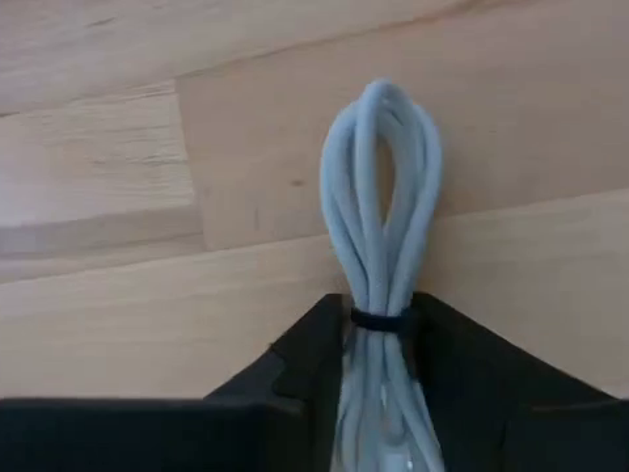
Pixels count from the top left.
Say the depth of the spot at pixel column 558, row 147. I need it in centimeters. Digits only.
8.3
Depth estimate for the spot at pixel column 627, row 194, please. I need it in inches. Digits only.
3.2
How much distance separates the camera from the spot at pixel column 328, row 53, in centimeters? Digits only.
8.7
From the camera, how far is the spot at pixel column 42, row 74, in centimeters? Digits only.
9.6
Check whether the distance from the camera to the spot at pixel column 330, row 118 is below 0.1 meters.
yes
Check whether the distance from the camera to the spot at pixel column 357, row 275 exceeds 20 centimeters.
no
